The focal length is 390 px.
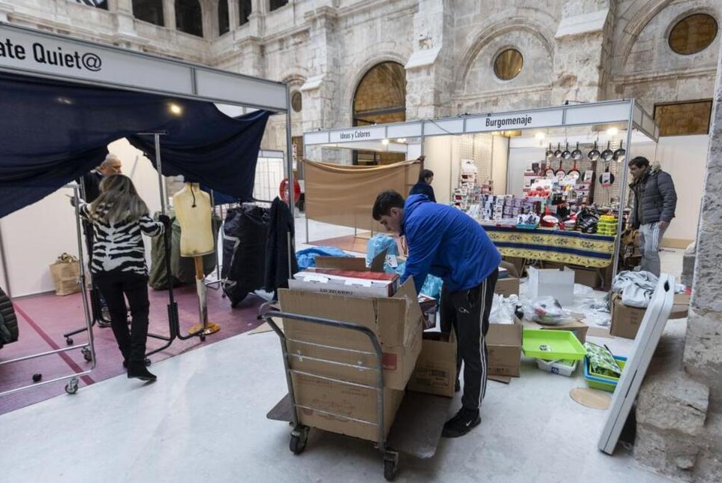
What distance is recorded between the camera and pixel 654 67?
27.4ft

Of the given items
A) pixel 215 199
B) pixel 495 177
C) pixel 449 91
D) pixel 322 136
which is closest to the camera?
pixel 215 199

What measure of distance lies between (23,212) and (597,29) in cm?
1040

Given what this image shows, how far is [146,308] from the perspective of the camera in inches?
114

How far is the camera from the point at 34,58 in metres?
2.28

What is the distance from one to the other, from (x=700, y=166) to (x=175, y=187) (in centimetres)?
1402

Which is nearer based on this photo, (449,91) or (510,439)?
(510,439)

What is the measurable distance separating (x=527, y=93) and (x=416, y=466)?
1003cm

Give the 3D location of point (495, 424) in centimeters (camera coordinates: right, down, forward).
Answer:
(81, 111, 240)

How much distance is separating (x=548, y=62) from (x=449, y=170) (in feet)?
13.6

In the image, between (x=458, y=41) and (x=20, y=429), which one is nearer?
(x=20, y=429)

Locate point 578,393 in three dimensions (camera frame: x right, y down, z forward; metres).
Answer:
(1.49, 1.04, 2.73)

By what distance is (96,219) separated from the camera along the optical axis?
262 cm

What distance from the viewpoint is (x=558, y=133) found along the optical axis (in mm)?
8877

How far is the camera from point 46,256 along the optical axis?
4.95 m

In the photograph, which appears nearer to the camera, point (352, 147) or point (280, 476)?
point (280, 476)

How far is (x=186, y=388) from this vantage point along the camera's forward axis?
2.82 m

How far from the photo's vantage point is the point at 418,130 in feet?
21.0

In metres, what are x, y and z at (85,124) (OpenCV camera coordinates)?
(-1.98, -0.84, 2.80)

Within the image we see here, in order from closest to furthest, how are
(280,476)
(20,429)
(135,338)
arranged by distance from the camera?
(280,476) < (20,429) < (135,338)

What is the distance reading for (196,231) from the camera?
11.6 ft

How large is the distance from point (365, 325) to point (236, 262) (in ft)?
9.68

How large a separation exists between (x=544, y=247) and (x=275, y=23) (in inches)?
595
